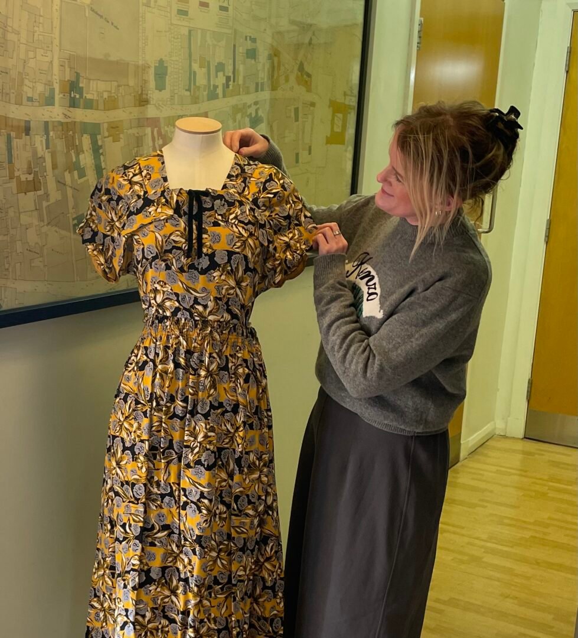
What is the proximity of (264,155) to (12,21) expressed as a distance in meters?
0.54

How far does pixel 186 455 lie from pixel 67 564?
473 mm

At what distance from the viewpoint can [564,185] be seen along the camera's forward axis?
12.7ft

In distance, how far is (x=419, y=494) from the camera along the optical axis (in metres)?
1.50

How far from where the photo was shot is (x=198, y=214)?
1.33 metres

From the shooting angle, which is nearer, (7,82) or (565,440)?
(7,82)

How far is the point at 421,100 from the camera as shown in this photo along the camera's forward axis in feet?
9.29

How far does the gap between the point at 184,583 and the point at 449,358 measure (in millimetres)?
632

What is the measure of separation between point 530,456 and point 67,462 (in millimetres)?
2886

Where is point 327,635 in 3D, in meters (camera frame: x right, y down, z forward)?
(0.08, 0.63, 1.55)

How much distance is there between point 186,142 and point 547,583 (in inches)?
80.6

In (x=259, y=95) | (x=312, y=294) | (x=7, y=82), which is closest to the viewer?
(x=7, y=82)

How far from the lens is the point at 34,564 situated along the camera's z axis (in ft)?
5.04

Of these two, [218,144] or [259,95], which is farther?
[259,95]

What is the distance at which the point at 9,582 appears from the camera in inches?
58.3

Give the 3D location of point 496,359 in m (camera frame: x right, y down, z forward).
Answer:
(1.08, 0.21, 4.09)

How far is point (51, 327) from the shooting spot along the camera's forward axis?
4.91ft

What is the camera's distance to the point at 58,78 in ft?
4.67

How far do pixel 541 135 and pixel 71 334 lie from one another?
3009mm

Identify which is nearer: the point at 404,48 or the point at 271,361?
the point at 271,361

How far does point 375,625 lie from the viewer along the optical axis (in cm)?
151

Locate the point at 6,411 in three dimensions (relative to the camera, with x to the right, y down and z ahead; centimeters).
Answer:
(-52, 17, 143)

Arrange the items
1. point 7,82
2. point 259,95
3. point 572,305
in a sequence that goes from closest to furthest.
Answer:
point 7,82 < point 259,95 < point 572,305
